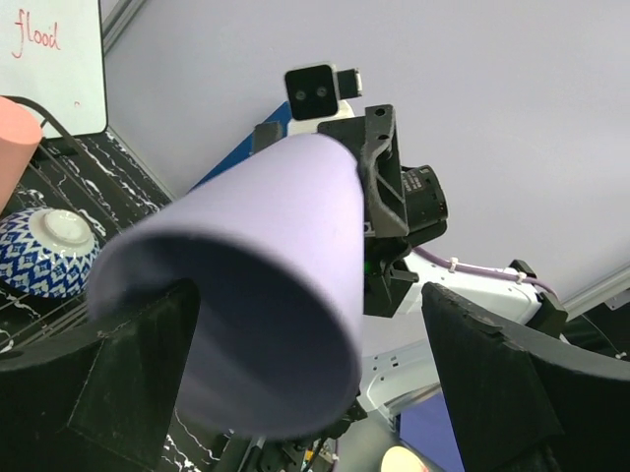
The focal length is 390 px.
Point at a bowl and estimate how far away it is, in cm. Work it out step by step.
Pixel: (49, 246)
Edge pixels: (49, 208), (49, 297)
Span in the image = 297 - 208 = 89 px
Physical span ~ 9.8 cm
Distance from the camera = focal length * physical span / span in the image = 390 * 9.8 / 89 = 42.9 cm
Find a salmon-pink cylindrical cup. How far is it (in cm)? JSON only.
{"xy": [21, 130], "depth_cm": 36.2}
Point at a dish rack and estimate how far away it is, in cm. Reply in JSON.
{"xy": [31, 319], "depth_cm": 41.4}
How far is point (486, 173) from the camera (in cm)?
72.7
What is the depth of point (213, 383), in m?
0.143
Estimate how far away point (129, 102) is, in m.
0.811
